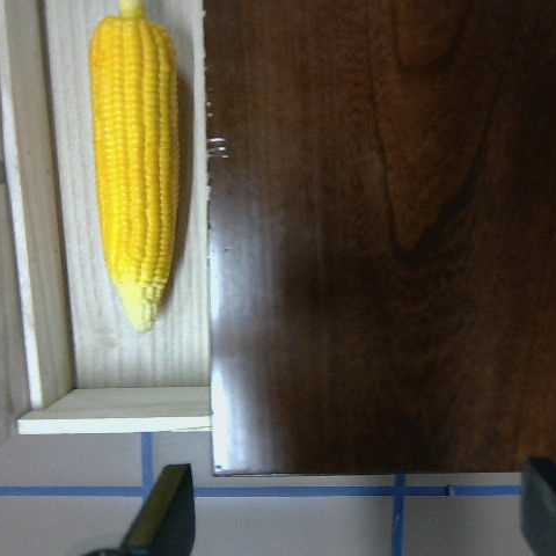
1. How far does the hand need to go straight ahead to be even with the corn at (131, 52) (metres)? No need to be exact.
0.15 m
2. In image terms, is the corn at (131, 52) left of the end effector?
yes
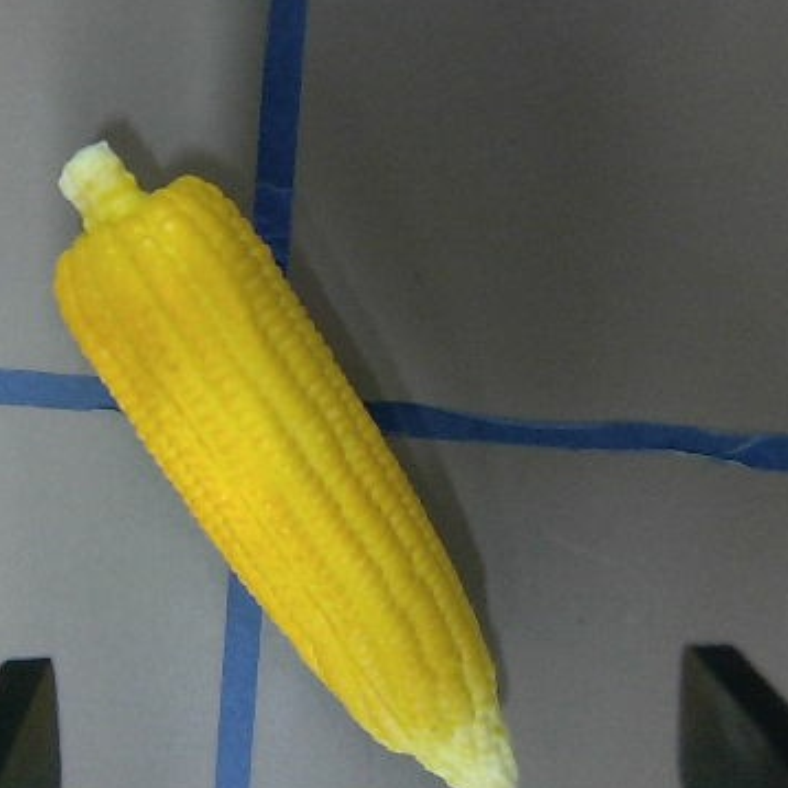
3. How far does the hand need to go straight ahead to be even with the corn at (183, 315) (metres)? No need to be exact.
0.07 m
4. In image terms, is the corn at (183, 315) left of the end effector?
yes
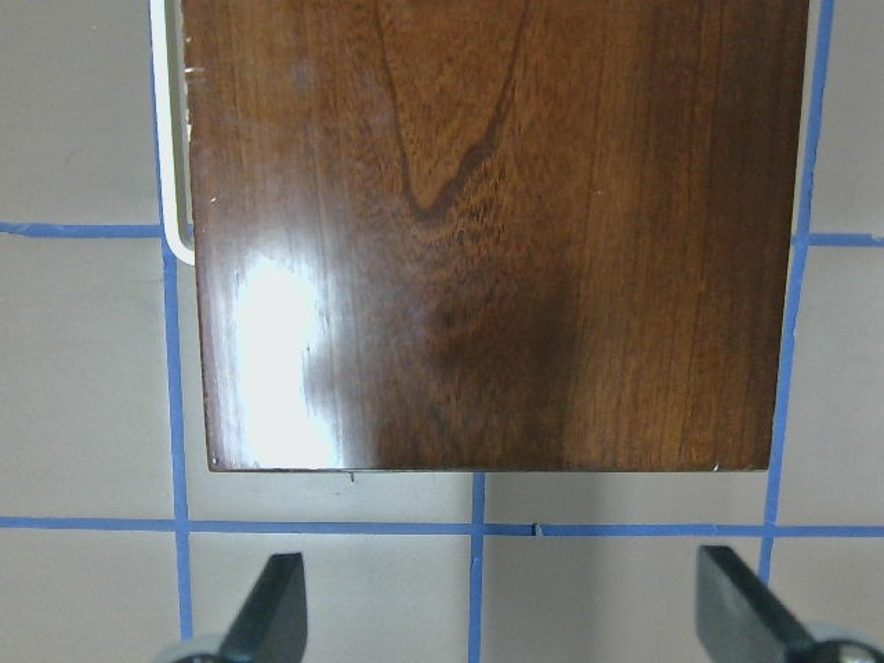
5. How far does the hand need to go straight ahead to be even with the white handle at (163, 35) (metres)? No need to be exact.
0.18 m
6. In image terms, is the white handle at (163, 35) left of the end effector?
yes
